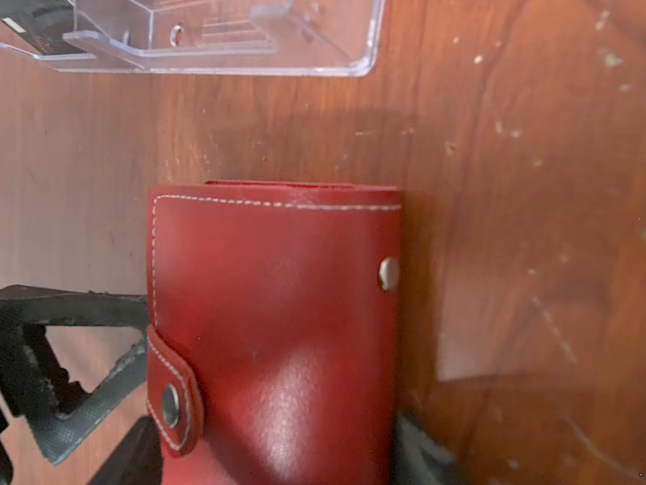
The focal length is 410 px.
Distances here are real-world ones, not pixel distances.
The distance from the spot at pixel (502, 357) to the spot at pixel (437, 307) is 1.5 cm.
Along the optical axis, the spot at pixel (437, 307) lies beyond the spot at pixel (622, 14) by 2.4 cm.
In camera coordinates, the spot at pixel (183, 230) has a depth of 10.3 cm.
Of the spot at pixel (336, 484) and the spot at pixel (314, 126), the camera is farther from the spot at pixel (314, 126).
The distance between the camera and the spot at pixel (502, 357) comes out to 8.9 cm.
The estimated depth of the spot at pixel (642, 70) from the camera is 7.1 cm.
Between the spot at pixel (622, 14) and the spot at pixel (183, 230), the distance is 9.6 cm.
